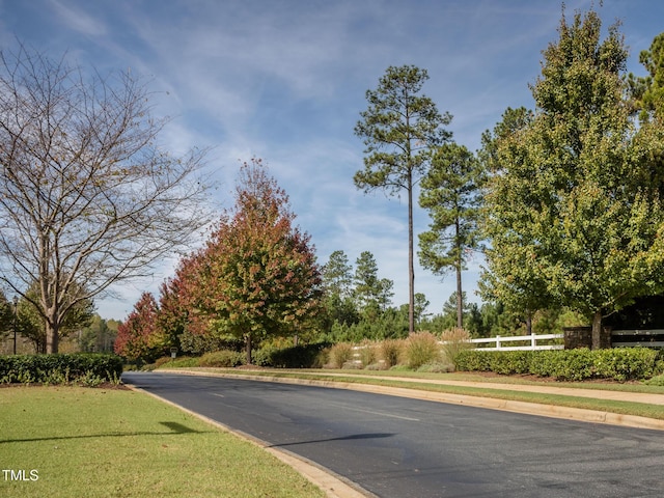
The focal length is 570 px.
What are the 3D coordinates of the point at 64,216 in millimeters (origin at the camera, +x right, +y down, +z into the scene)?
(-9390, -1149, 19891)

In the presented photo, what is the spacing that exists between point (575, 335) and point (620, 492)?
55.5ft

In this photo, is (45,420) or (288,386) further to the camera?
(288,386)

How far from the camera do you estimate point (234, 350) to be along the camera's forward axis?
45656mm

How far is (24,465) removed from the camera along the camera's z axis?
6.07 m

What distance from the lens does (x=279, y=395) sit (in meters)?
16.8

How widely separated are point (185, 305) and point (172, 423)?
30858 millimetres

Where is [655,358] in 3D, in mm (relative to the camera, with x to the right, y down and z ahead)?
(9601, 3252, 16812)

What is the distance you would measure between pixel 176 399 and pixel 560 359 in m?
12.2

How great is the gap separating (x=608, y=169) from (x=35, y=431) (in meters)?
18.1

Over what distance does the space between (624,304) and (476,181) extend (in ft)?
65.1

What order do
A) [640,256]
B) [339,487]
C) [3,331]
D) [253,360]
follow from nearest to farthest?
[339,487] < [640,256] < [253,360] < [3,331]

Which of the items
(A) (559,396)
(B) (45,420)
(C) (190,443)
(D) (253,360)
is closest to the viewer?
(C) (190,443)

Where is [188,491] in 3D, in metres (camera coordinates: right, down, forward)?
(-1.31, 2.21, 5.16)

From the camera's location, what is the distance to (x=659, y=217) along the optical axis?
18266 mm

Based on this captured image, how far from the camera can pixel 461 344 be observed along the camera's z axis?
2428 centimetres

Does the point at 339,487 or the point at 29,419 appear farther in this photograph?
the point at 29,419

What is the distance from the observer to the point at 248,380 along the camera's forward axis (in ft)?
83.9

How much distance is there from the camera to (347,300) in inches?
2768

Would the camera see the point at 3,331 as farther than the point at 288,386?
Yes

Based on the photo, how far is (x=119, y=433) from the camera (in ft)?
27.8

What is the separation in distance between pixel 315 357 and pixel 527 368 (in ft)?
46.6

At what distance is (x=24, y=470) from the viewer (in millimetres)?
5820
